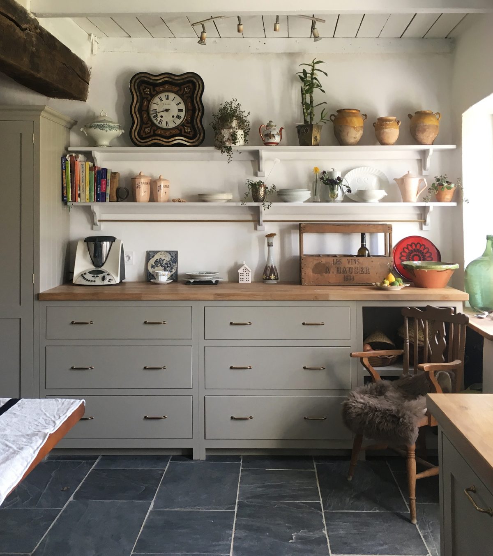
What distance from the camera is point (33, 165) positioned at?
9.35ft

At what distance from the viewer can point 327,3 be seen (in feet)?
8.30

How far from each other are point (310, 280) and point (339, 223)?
43 cm

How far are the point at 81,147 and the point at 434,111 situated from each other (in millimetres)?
2264

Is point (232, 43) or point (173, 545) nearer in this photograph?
point (173, 545)

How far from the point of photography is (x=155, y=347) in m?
2.83

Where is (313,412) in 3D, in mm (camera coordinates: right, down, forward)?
(373, 750, 2826)

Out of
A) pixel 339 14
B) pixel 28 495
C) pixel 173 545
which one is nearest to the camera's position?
pixel 173 545

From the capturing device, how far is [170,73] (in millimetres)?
3244

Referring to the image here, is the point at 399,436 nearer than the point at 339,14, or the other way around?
the point at 399,436

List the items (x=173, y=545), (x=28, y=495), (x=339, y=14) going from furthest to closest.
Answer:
1. (x=339, y=14)
2. (x=28, y=495)
3. (x=173, y=545)

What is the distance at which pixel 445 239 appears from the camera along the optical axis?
10.8 ft

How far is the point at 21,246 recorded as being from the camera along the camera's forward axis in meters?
2.86

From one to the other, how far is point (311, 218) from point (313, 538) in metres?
1.91

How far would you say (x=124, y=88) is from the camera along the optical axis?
10.9ft

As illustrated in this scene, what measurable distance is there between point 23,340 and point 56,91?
4.90 ft

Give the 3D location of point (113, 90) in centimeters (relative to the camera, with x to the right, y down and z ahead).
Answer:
(-88, -123, 333)

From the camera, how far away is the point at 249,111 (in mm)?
3311

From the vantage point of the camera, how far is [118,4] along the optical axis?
8.46ft

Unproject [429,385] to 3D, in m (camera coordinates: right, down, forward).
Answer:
(0.87, 0.51, 2.40)

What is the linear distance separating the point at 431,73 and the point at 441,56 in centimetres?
11

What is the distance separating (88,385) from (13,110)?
159 cm
